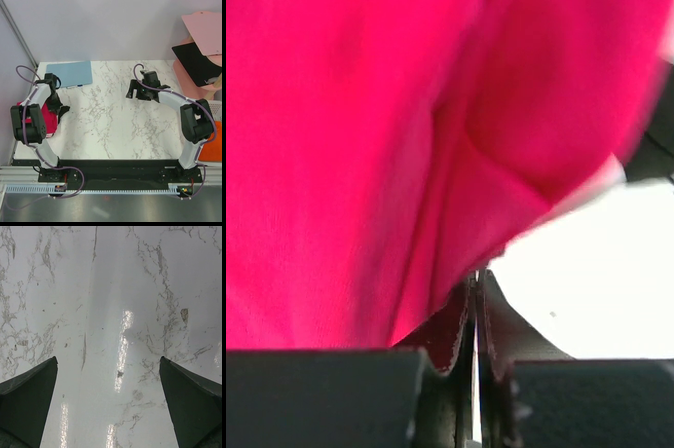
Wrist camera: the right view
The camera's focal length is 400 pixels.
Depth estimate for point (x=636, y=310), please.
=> About 21.2 centimetres from the camera.
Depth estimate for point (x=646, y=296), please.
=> About 20.5 centimetres from the camera.
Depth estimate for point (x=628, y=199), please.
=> About 17.1 centimetres from the camera.
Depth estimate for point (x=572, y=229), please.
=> About 18.7 centimetres from the camera.
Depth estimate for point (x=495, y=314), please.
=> About 10.0 centimetres from the camera.
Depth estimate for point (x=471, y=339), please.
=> About 8.9 centimetres from the camera.
